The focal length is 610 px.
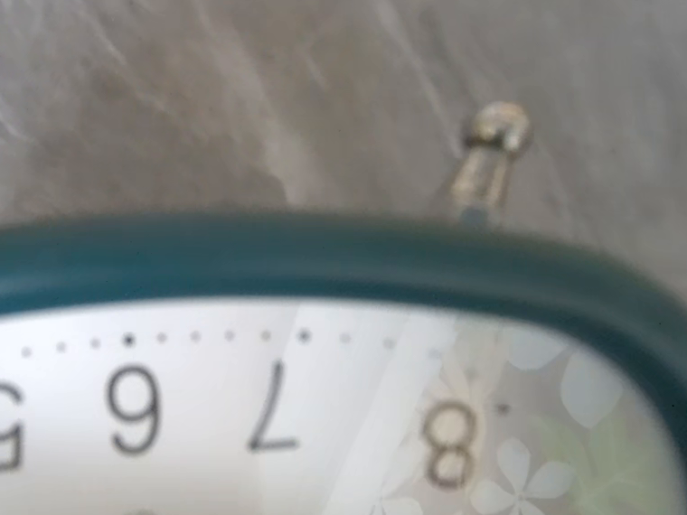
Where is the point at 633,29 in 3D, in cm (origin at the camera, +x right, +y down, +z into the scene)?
(5.0, -3.8, 14.0)

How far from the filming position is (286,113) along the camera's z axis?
12.3 centimetres

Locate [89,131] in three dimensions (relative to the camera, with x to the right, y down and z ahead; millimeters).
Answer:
(-49, -23, 113)

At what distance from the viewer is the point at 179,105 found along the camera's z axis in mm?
118

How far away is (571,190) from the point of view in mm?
136

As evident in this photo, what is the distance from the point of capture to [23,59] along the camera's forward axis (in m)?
0.110

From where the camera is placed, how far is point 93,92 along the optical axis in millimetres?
113

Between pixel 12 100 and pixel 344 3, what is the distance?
0.066 metres

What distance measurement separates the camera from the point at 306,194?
0.403 feet

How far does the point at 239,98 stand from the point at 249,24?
1.3cm

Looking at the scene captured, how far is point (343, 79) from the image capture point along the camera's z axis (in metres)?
0.126

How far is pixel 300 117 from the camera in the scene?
0.405ft

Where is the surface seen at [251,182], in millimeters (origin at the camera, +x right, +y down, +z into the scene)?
(-18, -14, 120)

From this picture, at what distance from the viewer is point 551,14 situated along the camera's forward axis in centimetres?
13.6
